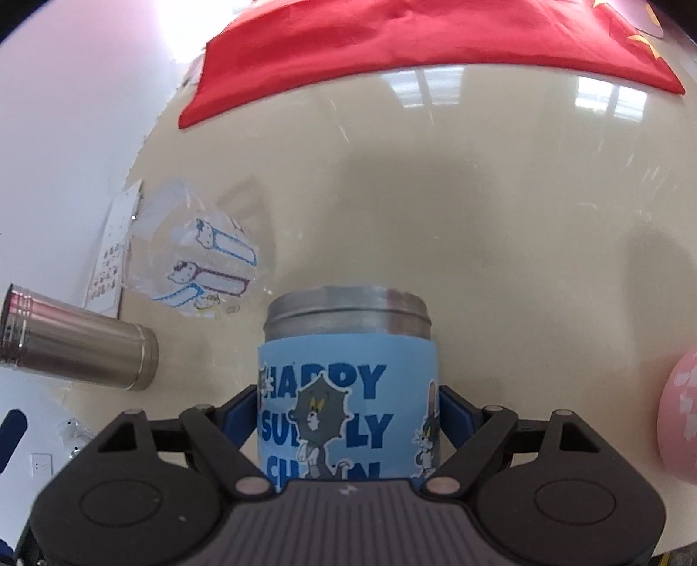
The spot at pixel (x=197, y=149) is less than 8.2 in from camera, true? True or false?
false

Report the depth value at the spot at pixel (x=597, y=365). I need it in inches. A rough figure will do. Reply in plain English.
The distance from the camera to the spot at pixel (x=597, y=365) is 6 in.

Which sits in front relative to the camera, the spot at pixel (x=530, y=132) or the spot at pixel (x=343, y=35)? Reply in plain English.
When the spot at pixel (x=530, y=132) and the spot at pixel (x=343, y=35) are compared by distance to the camera, the closer is the spot at pixel (x=530, y=132).

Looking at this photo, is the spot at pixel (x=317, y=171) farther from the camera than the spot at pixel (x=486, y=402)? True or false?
true

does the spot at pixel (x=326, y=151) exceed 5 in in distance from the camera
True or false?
true

